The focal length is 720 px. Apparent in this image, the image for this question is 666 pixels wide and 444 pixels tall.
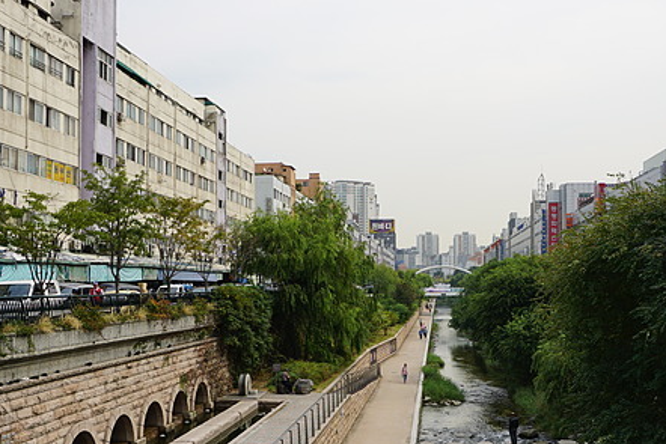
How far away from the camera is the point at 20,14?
126ft

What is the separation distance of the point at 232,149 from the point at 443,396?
4124cm

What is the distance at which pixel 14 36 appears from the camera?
37800 mm

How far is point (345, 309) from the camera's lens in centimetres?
3935

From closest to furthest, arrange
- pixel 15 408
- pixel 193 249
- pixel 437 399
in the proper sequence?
pixel 15 408, pixel 193 249, pixel 437 399

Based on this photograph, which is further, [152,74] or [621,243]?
[152,74]

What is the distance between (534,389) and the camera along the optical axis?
126 feet

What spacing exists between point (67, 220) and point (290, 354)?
14070 millimetres

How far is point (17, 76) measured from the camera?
3784 cm

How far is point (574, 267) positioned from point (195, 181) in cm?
4897

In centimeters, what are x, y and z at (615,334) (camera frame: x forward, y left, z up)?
(1774, -721, -288)

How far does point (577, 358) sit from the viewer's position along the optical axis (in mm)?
19200

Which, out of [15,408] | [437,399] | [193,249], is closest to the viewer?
[15,408]

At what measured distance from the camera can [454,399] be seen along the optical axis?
42.0 m

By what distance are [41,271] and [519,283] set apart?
33.0 meters

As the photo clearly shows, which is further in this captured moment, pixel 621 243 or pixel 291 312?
pixel 291 312

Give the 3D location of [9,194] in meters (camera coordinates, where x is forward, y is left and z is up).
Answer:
(36.70, 15.61, 1.22)

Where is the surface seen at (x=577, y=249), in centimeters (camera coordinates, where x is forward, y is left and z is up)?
(1815, -632, -70)

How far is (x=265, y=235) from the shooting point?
3752 cm

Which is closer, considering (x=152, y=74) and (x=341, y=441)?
(x=341, y=441)

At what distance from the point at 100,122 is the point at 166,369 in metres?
24.1

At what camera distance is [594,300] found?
17531mm

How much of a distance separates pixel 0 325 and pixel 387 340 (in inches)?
1603
